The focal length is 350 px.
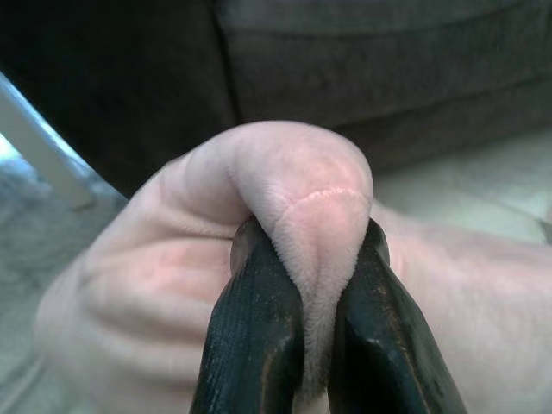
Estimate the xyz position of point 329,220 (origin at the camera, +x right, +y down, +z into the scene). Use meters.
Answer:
(0.010, 0.003, 0.064)

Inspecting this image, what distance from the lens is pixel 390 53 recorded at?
398 mm

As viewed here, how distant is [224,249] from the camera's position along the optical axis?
0.113 m

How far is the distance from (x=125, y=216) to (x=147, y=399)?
0.062 metres

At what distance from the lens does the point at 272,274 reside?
0.062 m

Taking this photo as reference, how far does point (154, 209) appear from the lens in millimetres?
118

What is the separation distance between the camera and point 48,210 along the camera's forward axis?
824 mm

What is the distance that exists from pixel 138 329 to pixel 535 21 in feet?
1.782

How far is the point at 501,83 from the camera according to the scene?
484 millimetres

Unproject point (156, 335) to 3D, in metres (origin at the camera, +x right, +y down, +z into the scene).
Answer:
(-0.037, 0.040, 0.106)

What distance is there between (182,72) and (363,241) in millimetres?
365

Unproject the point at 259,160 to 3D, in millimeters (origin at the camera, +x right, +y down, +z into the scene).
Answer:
(-4, -10, 79)

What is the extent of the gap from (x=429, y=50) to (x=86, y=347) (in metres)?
0.446

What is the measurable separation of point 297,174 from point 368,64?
380 mm

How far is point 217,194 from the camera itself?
0.099m

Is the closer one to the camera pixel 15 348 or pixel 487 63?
pixel 487 63

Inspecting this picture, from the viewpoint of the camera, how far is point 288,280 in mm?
61

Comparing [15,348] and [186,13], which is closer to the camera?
[186,13]

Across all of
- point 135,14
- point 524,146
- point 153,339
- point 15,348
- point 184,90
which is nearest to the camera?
point 153,339

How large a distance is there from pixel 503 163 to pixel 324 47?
2.129ft

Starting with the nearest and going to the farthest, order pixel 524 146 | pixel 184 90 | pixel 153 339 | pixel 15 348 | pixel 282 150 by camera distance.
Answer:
pixel 282 150, pixel 153 339, pixel 184 90, pixel 15 348, pixel 524 146

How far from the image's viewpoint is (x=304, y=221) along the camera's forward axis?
6.4cm
